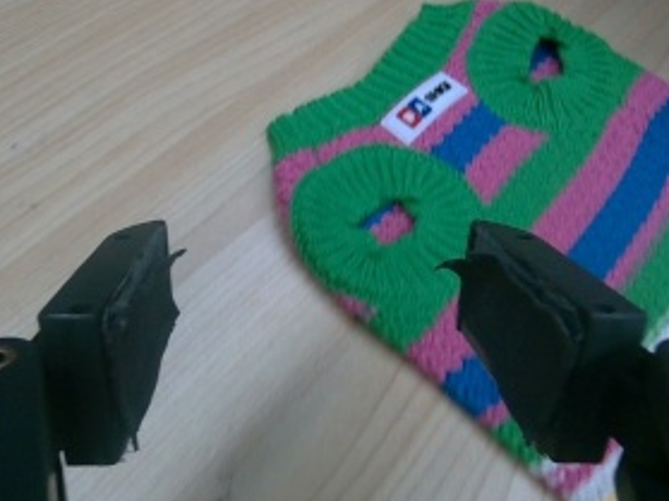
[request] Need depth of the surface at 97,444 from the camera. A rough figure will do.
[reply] That's 7 centimeters.
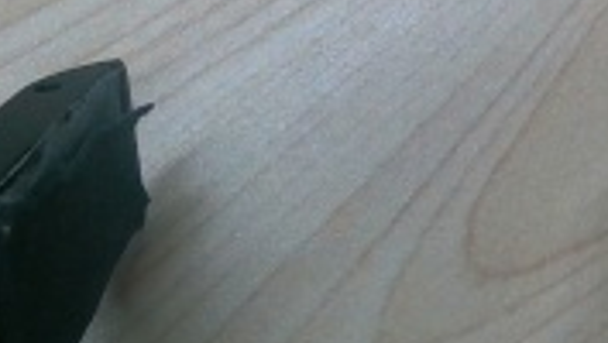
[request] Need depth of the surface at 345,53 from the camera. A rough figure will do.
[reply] That's 12 centimeters.
